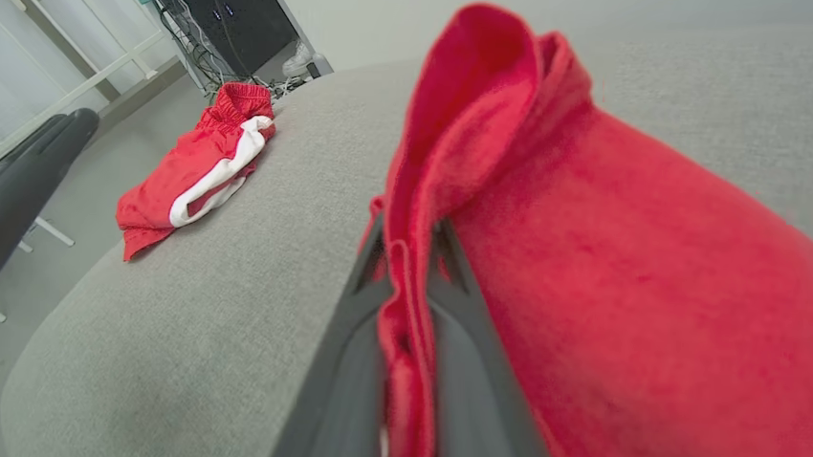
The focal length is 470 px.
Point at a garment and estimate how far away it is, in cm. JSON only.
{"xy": [195, 179], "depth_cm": 41.2}
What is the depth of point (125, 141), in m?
2.38
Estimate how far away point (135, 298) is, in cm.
36.7
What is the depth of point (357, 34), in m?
0.96
